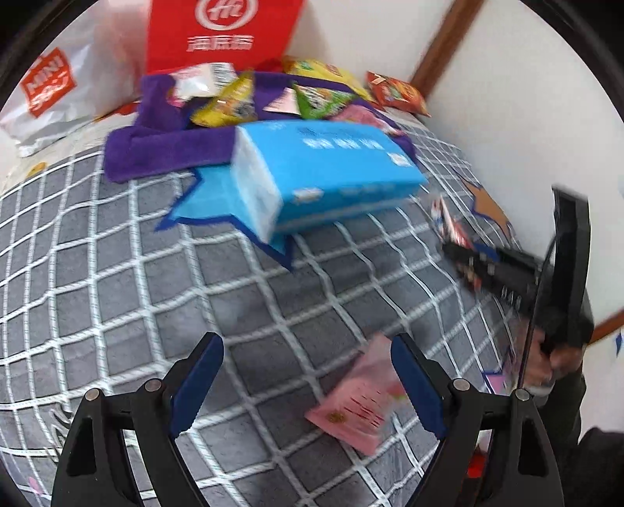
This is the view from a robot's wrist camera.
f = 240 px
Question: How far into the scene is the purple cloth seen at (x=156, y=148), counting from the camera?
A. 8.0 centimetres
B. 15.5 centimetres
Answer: B

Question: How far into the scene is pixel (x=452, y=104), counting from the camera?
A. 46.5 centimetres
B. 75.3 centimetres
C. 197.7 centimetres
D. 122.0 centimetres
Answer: A

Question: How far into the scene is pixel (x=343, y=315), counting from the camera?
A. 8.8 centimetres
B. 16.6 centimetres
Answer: B

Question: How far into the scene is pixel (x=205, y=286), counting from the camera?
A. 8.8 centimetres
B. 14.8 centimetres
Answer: B

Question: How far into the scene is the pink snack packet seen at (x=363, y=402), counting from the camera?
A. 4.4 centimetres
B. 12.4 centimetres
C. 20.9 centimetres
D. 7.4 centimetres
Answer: B

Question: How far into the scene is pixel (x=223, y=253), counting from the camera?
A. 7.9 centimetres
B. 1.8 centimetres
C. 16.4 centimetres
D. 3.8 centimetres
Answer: C

